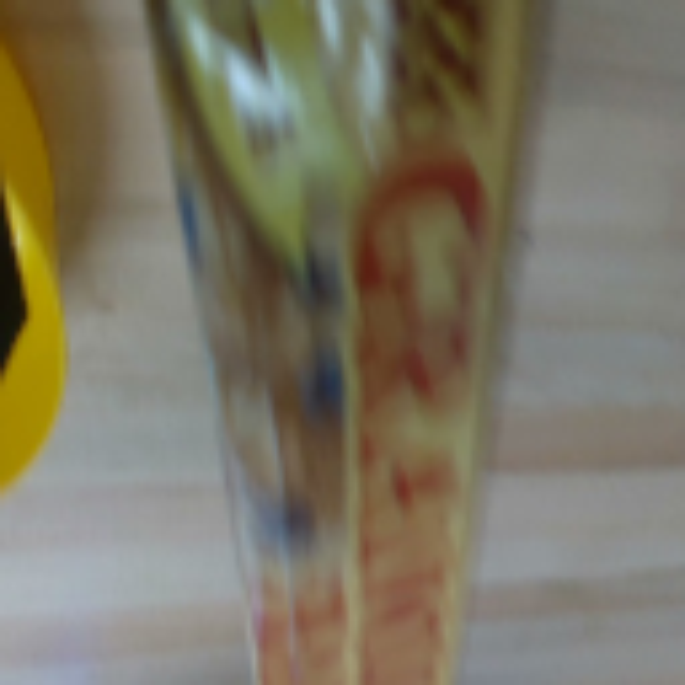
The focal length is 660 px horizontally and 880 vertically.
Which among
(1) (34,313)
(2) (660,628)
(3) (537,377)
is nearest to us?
(1) (34,313)

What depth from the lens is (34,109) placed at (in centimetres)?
19.1

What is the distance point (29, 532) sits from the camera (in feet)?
0.962

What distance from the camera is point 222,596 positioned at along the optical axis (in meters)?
0.346

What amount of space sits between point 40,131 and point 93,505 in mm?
141

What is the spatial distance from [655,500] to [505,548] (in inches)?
3.24

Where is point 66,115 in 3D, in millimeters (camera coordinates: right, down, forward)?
(-80, -49, 194)

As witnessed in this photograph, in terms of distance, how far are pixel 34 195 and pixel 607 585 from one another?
361 millimetres

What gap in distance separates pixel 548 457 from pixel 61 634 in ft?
0.832

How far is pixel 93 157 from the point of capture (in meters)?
0.202

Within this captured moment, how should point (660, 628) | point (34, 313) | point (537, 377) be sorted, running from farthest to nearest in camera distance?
point (660, 628)
point (537, 377)
point (34, 313)

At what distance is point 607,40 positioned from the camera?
0.682 ft

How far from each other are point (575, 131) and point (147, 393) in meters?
0.173

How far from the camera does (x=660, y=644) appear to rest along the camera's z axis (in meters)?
0.464

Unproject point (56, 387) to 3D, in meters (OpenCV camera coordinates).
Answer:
(-0.084, 0.010, 0.195)

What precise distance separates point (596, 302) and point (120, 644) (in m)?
0.272

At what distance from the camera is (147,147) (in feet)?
0.667

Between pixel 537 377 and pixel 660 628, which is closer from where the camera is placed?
pixel 537 377

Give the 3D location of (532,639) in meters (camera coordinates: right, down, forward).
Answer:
(0.121, 0.144, 0.429)

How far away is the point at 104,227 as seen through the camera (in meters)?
0.216

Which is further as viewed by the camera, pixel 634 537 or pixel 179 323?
pixel 634 537

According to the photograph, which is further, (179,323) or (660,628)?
(660,628)

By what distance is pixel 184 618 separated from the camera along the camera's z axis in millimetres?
351
